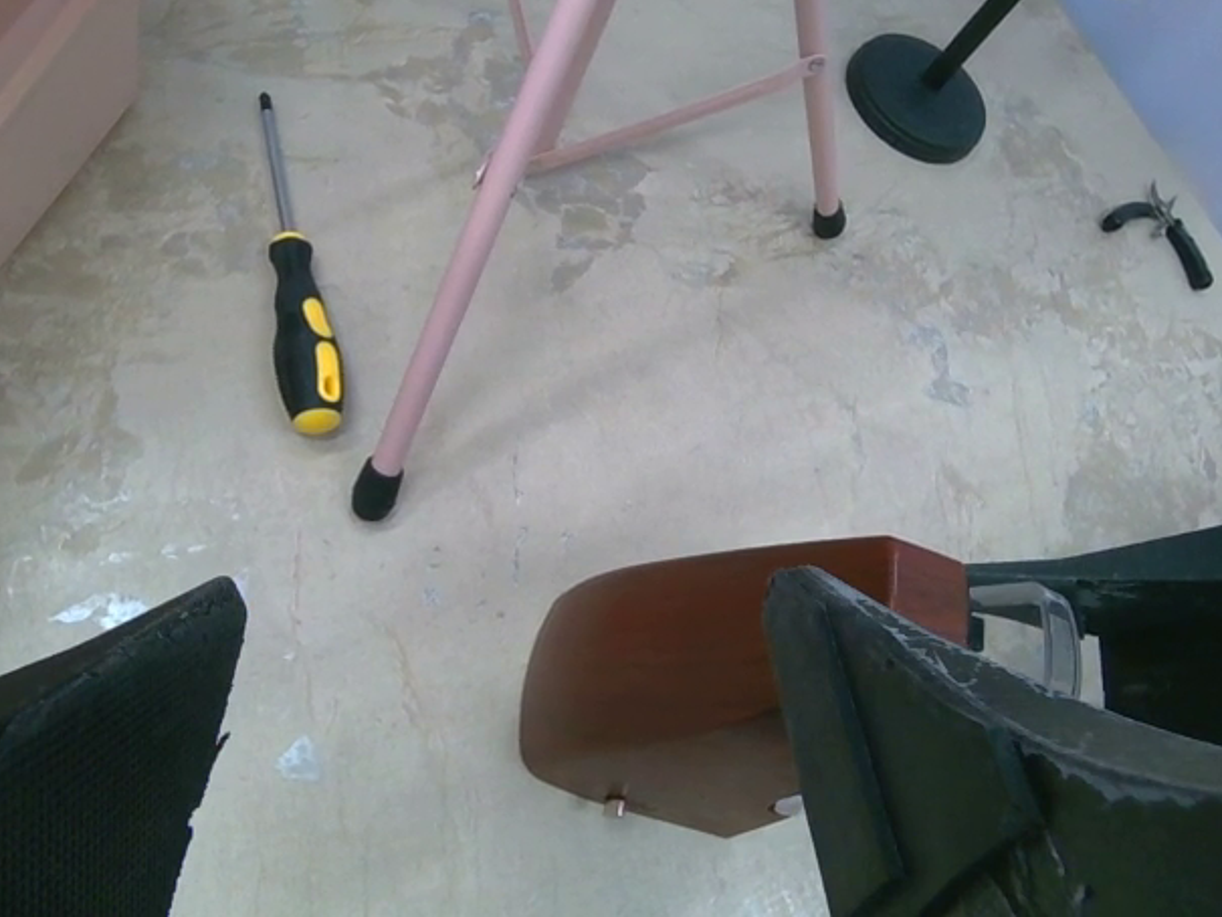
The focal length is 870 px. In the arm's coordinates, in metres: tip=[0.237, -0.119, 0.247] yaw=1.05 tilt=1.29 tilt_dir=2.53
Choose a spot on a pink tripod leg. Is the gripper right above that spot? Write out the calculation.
Pink tripod leg: at (503, 178)
Spot straight below the gripper: (373, 741)
Error right in the image ~ 0.015 m
Error up in the image ~ 0.180 m
Image right, in the arm's axes = (cos(yaw), sin(yaw)) = (cos(1.05), sin(1.05)) = (0.498, 0.867)
Image up, in the arm's axes = (-sin(yaw), cos(yaw)) = (-0.867, 0.498)
Move = error right * image right + error up * image up = 0.015 * (0.498, 0.867) + 0.180 * (-0.867, 0.498) = (-0.149, 0.103) m
Target = tip + move = (0.237, -0.119) + (-0.149, 0.103) = (0.088, -0.016) m
Length of the move = sqrt((-0.149)**2 + 0.103**2) = 0.181 m
Lined up (within 0.02 m)? 0.181 >= 0.02, so no
